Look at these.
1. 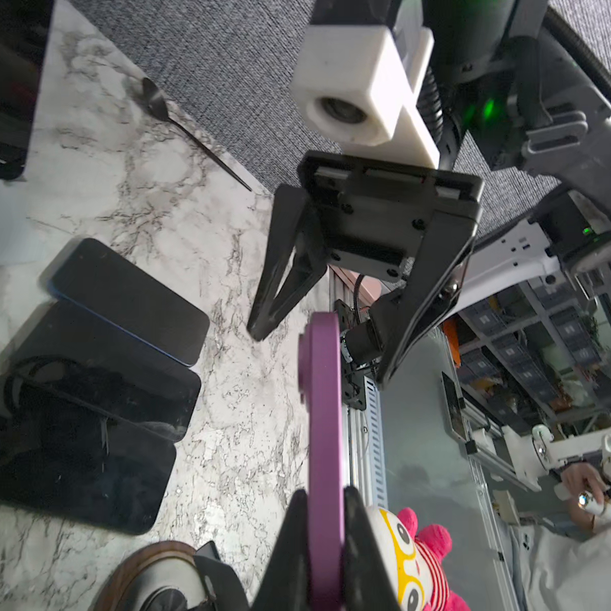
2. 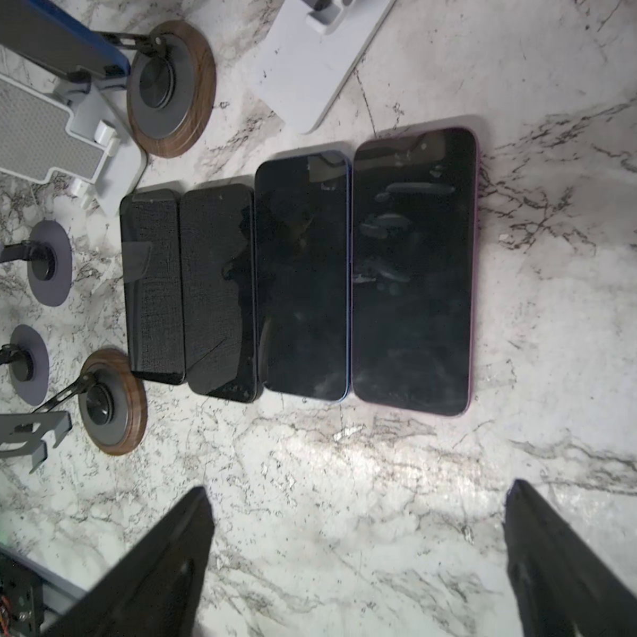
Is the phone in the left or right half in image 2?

Right

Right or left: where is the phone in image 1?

Left

